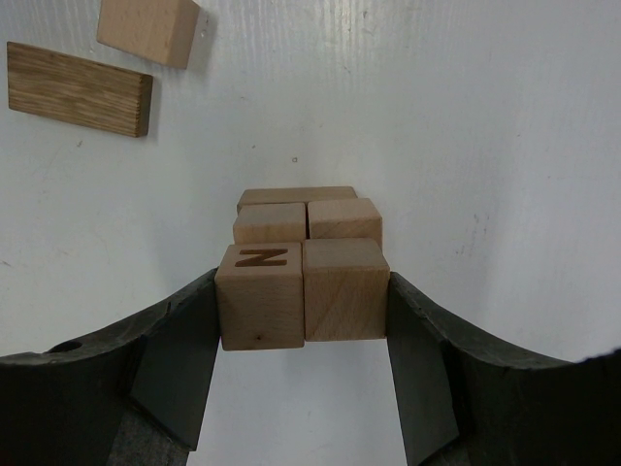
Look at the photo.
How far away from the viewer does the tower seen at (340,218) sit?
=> about 15.7cm
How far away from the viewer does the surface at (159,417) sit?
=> about 8.8cm
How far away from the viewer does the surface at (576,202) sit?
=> about 22.0cm
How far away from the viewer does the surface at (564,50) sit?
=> about 19.1cm
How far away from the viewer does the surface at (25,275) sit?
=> about 22.2cm
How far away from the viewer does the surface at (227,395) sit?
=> about 26.0cm
